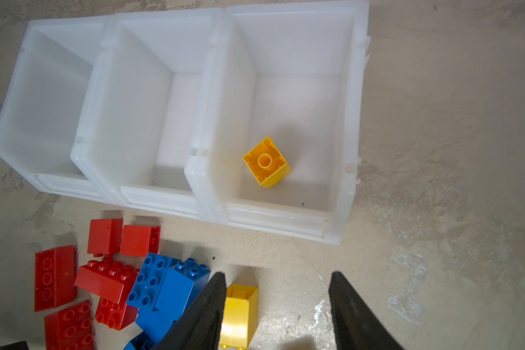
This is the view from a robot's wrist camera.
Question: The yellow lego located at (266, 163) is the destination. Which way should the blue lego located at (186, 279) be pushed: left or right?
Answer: right

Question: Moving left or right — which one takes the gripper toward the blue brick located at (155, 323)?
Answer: left

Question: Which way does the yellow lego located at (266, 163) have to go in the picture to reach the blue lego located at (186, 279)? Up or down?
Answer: down

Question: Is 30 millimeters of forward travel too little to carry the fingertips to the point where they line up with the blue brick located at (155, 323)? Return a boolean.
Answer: True

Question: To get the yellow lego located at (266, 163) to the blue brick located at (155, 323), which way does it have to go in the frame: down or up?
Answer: down

